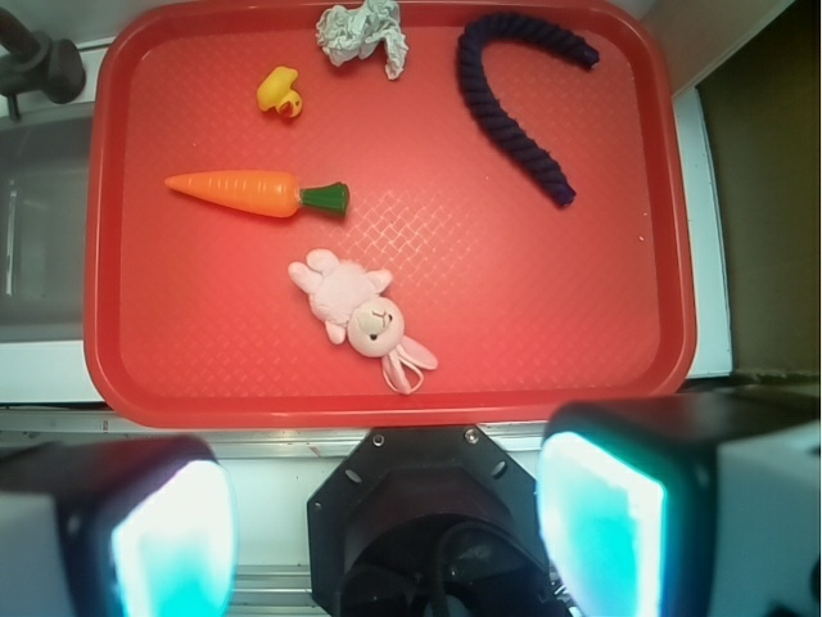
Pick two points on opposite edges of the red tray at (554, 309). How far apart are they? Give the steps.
Real size ≈ 40.4 cm
Opposite edges: (89, 214), (686, 214)
Size in the image = 686 − 89 = 597 px
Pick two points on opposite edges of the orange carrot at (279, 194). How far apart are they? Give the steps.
Real size ≈ 12.7 cm
Opposite edges: (164, 182), (348, 202)
Size in the image = √((348 − 164)² + (202 − 182)²) = 185 px
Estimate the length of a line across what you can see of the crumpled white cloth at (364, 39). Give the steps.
Real size ≈ 6.1 cm
Opposite edges: (317, 39), (405, 39)
Size in the image = 405 − 317 = 88 px
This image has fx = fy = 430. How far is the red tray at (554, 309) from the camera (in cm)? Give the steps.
Distance = focal length × real size / size in the image = 430 × 40.4 / 597 = 29.1 cm
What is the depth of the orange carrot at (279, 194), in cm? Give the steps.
Distance = focal length × real size / size in the image = 430 × 12.7 / 185 = 29.5 cm
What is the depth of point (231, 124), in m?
0.291
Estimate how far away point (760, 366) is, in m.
0.276
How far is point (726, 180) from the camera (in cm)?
29.9
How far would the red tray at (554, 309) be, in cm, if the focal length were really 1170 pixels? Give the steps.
Distance = focal length × real size / size in the image = 1170 × 40.4 / 597 = 79.2 cm
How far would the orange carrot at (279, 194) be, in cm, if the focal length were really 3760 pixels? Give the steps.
Distance = focal length × real size / size in the image = 3760 × 12.7 / 185 = 258.1 cm
